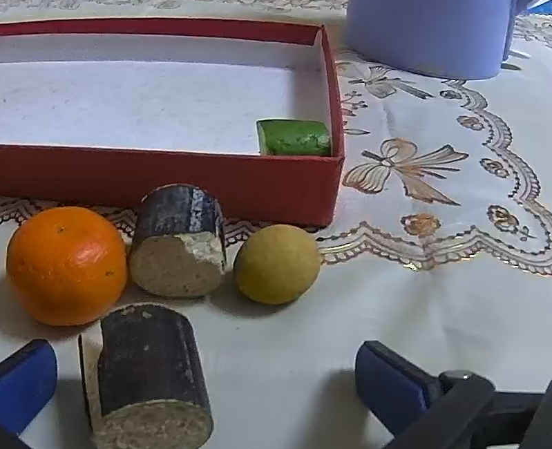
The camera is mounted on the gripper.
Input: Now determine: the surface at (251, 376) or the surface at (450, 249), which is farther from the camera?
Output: surface at (450, 249)
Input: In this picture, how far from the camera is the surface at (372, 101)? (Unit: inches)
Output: 13.1
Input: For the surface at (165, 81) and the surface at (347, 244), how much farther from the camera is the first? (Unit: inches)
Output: 4.8
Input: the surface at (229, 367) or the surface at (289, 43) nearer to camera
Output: surface at (229, 367)
